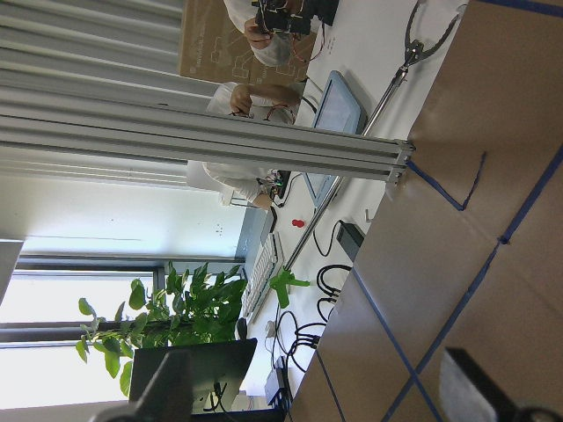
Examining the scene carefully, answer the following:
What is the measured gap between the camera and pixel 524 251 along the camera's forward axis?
17.69 inches

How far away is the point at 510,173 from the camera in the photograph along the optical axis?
0.47 meters

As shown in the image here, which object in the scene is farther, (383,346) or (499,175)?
(383,346)

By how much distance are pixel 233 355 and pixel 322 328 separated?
304mm

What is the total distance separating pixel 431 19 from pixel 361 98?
0.24 metres

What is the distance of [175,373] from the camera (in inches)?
5.05

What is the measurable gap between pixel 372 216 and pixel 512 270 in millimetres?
415

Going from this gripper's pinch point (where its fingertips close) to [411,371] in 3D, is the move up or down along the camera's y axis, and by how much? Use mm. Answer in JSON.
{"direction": "down", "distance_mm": 182}

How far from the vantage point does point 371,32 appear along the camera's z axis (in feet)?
3.02

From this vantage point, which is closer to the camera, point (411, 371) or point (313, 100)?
point (411, 371)

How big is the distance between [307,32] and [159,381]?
1.17 meters

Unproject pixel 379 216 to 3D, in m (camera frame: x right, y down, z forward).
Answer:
(0.167, 0.010, 0.712)

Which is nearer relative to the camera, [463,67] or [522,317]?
[522,317]

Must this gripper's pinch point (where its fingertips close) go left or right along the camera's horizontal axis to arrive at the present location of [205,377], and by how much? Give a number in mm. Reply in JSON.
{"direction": "left", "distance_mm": 228}

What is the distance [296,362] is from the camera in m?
1.10

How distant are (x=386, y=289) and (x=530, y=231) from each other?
0.915 ft

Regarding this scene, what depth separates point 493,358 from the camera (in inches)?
18.77

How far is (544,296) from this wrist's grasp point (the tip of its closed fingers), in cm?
37.3

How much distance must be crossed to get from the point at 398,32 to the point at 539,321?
2.032ft

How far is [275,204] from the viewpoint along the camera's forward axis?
4.703 ft

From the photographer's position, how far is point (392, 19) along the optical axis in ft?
2.77

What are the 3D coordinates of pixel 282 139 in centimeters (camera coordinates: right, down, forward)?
(-0.1, -9.9, 56.4)

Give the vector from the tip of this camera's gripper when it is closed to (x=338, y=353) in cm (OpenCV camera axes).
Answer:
(9.8, 22.8, 65.7)

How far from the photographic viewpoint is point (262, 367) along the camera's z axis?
144.7 centimetres

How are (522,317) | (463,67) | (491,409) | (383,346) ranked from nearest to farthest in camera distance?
(491,409) → (522,317) → (463,67) → (383,346)

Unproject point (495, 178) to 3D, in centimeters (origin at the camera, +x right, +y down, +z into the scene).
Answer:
(25.5, -3.9, 49.2)

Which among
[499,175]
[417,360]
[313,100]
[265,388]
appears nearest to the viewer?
[499,175]
